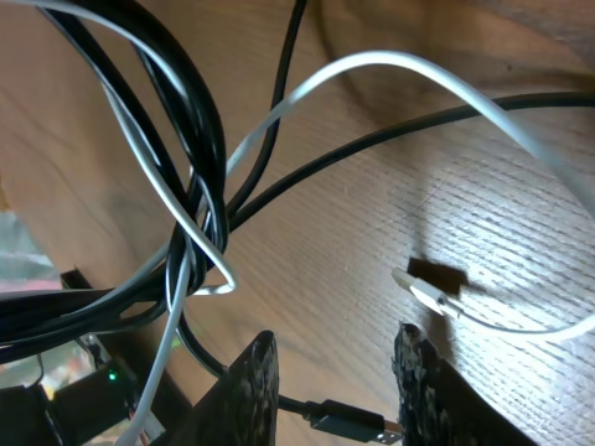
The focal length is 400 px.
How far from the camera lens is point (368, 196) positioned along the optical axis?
0.598ft

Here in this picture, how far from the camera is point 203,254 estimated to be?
112 millimetres

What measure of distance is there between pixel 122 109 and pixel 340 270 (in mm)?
140

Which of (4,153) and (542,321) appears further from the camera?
(4,153)

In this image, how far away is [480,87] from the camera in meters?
0.134

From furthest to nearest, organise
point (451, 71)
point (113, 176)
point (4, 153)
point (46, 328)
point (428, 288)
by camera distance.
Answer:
point (4, 153) → point (113, 176) → point (428, 288) → point (451, 71) → point (46, 328)

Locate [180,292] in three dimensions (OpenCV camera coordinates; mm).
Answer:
(-33, 20, 118)

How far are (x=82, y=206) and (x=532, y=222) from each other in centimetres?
48.9

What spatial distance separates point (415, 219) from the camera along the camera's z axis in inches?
6.59

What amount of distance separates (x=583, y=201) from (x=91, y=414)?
475 millimetres

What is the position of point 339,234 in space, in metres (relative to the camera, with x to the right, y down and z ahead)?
(0.021, 0.006, 0.202)

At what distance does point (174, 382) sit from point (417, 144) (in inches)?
14.96

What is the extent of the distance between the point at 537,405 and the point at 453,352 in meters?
0.037

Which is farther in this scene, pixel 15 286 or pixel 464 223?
pixel 15 286

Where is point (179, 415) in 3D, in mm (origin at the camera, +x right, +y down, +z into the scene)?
(-119, 196, 417)

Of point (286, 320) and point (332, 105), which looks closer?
point (332, 105)

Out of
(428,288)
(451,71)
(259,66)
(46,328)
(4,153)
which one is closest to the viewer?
(46,328)

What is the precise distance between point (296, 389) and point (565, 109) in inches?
8.91

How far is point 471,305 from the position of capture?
0.522ft

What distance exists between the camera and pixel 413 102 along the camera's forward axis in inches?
6.06

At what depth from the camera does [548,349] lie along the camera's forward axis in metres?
0.141

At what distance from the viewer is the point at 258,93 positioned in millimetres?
217

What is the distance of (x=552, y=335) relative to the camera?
13.8 cm
